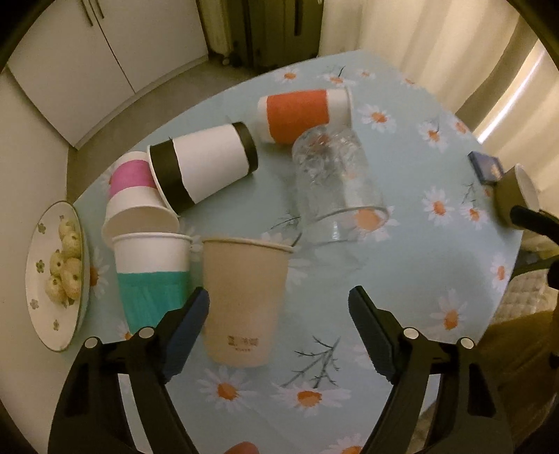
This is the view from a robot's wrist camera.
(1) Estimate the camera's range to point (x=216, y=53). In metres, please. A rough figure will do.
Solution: Roughly 0.91 metres.
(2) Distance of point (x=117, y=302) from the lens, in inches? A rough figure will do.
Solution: Point (x=117, y=302) sits about 7 inches away.
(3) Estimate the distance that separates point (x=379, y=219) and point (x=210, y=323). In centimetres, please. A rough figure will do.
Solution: They're about 18 centimetres apart.
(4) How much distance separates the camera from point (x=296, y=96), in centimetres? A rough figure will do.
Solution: Maybe 18 centimetres.
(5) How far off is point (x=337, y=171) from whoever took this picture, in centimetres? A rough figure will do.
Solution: 15 centimetres from the camera.
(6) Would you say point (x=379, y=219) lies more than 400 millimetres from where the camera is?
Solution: No
